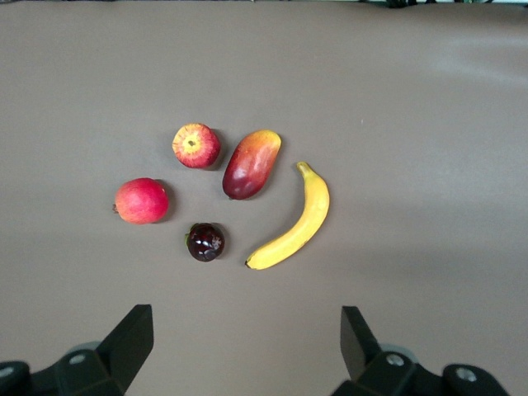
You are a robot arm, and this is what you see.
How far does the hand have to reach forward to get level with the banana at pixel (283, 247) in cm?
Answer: 33.6
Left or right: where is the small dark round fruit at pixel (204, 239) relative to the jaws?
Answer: left
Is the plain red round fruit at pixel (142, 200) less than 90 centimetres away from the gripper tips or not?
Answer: Yes
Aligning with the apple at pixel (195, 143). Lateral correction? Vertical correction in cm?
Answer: left: 9.6, then up: 12.0
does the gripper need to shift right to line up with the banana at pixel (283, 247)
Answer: Yes
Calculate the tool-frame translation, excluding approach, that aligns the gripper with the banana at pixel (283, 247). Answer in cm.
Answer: right: 3.6, then down: 3.9
